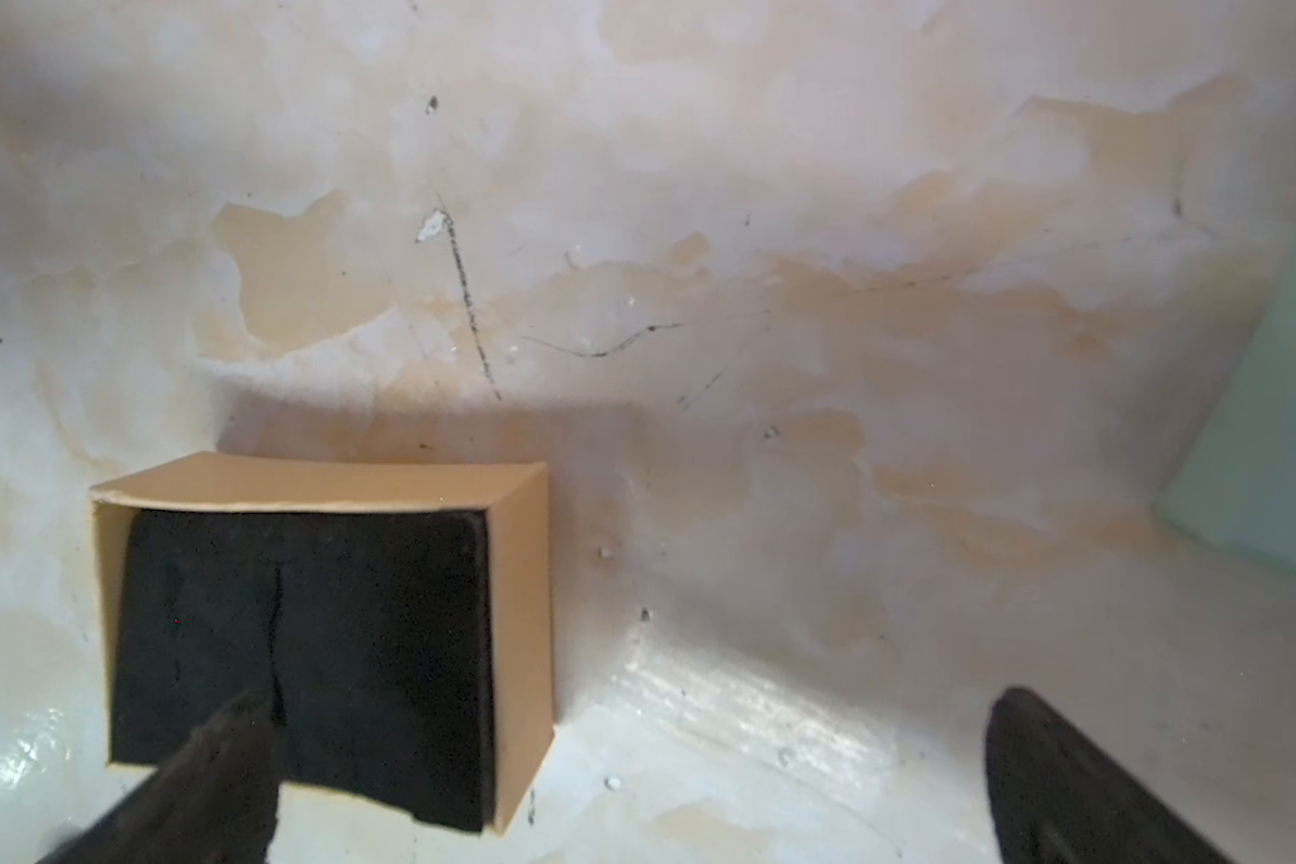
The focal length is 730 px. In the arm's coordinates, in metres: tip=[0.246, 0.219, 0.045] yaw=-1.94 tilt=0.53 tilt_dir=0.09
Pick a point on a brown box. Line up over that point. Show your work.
Brown box: at (226, 484)
Spot straight below the gripper: (686, 631)
Offset right in the image: about -0.081 m
Offset up in the image: about 0.023 m
Image right, in the arm's axes = (cos(yaw), sin(yaw)) = (cos(-1.94), sin(-1.94)) = (-0.361, -0.933)
Image up, in the arm's axes = (-sin(yaw), cos(yaw)) = (0.933, -0.361)
Move = offset right * image right + offset up * image up = -0.081 * (-0.361, -0.933) + 0.023 * (0.933, -0.361) = (0.051, 0.067) m
Goal = tip + move = (0.246, 0.219) + (0.051, 0.067) = (0.297, 0.286) m
Distance to move = sqrt(0.051^2 + 0.067^2) = 0.084 m
Lined up already (within 0.02 m)? 0.084 >= 0.02, so no
